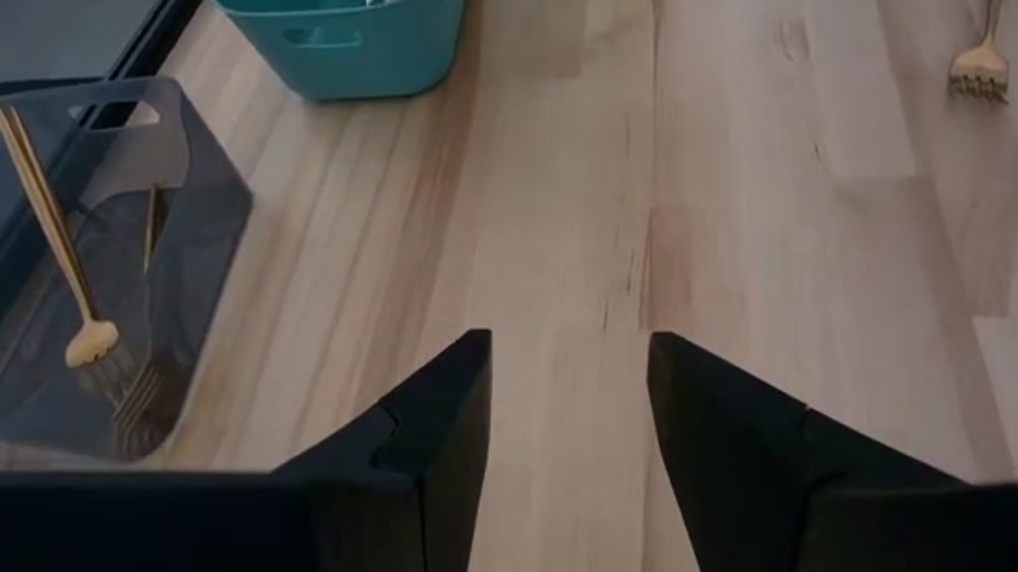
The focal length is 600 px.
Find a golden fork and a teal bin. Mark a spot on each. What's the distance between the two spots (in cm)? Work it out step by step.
Golden fork: pixel (980, 63), depth ≈ 32.7 cm
Teal bin: pixel (347, 50), depth ≈ 35.9 cm
Offset across the image ≈ 35.8 cm
Depth offset = 35.9 - 32.7 = 3.2 cm
Total distance = √(offset across the image² + depth offset²) = √(35.8² + 3.2²) = 35.9 cm
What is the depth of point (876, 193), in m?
0.300
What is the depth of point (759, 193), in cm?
31.2
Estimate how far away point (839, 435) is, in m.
0.067
